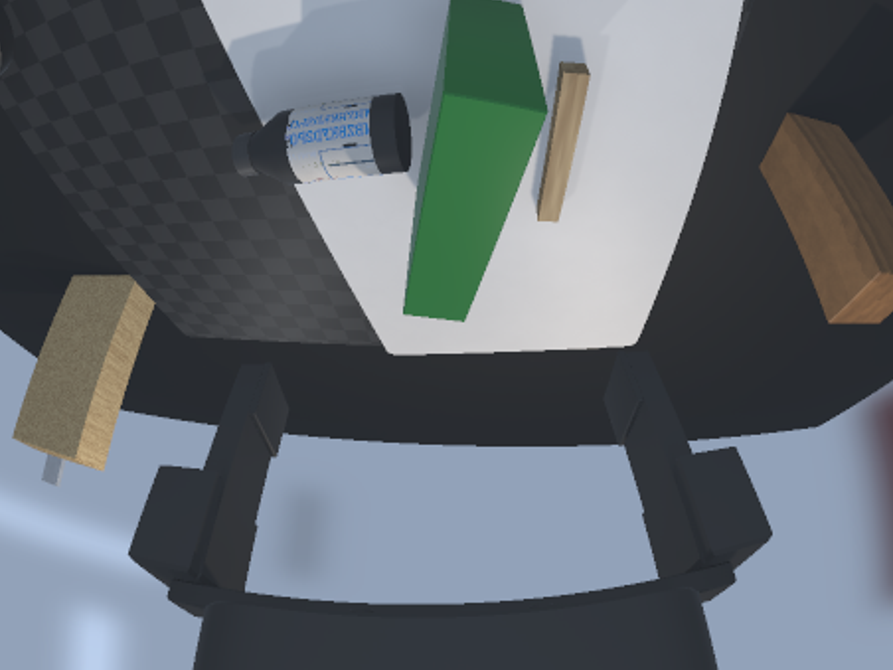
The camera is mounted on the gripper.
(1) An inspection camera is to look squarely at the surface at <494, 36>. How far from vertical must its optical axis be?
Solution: Roughly 90 degrees
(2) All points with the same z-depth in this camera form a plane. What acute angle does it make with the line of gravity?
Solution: Roughly 28 degrees
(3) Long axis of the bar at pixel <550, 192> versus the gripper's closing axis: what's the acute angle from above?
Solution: Roughly 89 degrees
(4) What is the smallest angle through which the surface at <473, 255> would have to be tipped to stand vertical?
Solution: Roughly 90 degrees
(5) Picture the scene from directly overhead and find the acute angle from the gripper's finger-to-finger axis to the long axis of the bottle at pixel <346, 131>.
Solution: Roughly 7 degrees
